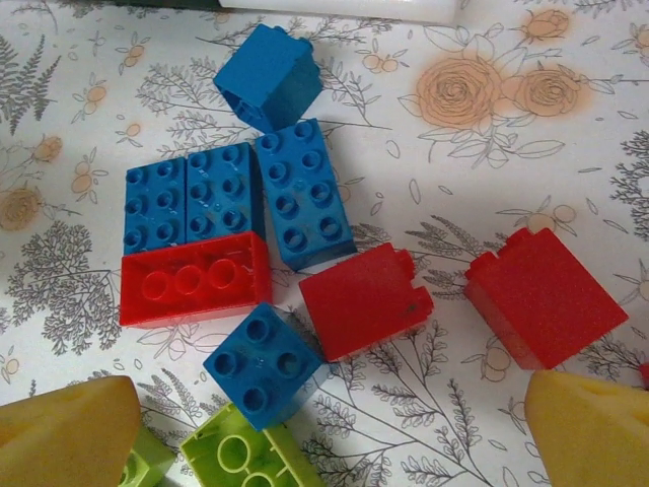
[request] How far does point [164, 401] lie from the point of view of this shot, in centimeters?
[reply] 17.9 centimeters.
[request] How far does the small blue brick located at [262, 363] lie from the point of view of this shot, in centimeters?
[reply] 13.6 centimeters.
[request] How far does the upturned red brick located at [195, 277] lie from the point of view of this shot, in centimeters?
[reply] 17.3 centimeters.
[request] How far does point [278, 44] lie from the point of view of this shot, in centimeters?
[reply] 18.6 centimeters.
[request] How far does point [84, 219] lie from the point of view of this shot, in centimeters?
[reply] 21.8 centimeters.
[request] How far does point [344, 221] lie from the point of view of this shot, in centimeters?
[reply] 16.7 centimeters.
